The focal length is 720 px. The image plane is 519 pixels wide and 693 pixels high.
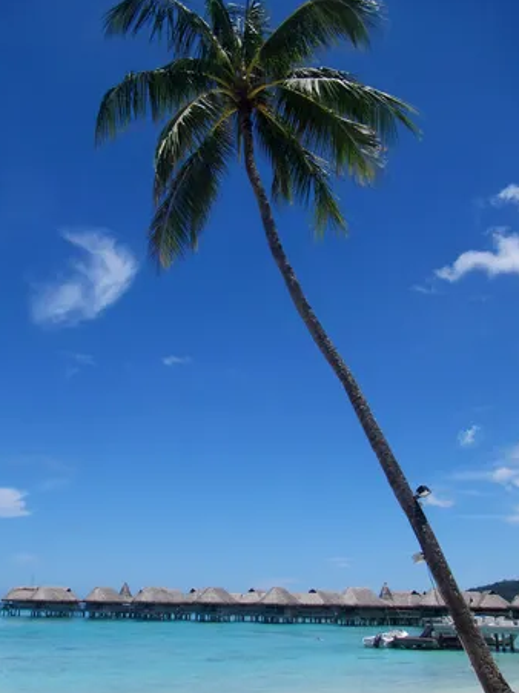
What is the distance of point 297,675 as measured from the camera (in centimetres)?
2287

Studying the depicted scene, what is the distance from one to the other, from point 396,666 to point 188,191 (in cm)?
2263

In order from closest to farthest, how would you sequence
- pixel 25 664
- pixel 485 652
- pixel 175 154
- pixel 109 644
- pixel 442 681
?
pixel 485 652, pixel 175 154, pixel 442 681, pixel 25 664, pixel 109 644

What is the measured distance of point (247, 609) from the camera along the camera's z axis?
220 feet

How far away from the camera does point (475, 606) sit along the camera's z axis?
5114 cm

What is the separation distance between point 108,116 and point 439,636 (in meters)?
31.1

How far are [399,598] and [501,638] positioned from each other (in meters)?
26.8

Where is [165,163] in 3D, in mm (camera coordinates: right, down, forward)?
(-1277, -2457, 9786)

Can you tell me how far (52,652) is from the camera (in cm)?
3246

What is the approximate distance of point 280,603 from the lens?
6474cm

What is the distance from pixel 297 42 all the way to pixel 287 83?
0.77 m

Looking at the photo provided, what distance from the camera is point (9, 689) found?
18448 mm

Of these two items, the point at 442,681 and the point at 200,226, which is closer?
the point at 200,226

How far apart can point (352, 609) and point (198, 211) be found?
58.6 meters

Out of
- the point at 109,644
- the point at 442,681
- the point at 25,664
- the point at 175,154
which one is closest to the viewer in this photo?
the point at 175,154

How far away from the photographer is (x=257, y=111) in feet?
33.5

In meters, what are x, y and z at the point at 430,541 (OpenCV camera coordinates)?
(1.86, 2.12, 7.80)

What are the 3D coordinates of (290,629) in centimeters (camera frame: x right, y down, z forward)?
(274, 2455, 6146)

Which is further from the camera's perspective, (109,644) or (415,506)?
(109,644)

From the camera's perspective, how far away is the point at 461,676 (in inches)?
908

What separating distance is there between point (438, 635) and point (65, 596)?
46109mm

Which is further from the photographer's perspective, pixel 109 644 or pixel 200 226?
pixel 109 644

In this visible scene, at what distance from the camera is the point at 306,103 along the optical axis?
9.77 metres
